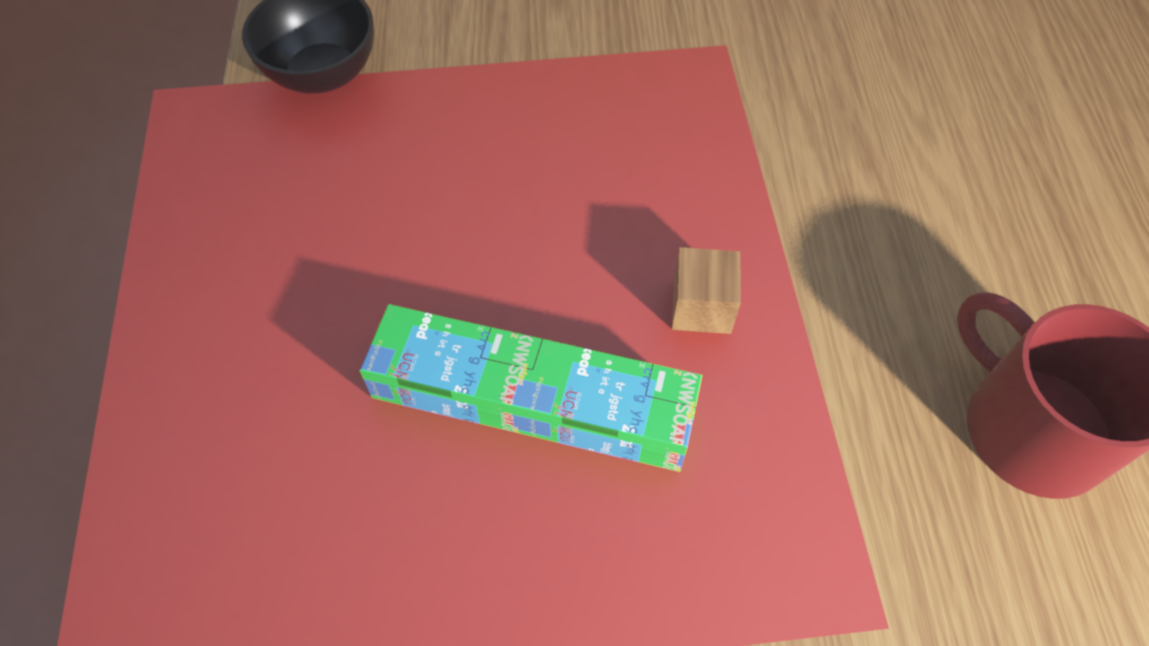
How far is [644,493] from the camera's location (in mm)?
496

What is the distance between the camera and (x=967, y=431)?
51.6 cm

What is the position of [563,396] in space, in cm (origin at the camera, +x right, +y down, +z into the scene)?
(-0.6, 4.0, 48.6)

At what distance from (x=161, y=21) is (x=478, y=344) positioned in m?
1.638

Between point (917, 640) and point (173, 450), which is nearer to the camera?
point (917, 640)

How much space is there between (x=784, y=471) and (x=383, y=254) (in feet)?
0.933

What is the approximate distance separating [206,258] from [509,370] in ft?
0.748

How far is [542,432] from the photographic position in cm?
50.3

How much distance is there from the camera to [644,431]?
18.72 inches

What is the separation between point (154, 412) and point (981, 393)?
477mm

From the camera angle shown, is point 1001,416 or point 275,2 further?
point 275,2

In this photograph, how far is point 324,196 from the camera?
1.973 ft

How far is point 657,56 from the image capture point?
66.8 centimetres

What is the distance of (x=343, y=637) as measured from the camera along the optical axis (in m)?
0.457

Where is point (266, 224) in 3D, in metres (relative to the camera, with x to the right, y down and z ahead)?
(-0.204, -0.065, 0.589)

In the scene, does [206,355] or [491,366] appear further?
[206,355]

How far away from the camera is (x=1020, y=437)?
1.536 feet

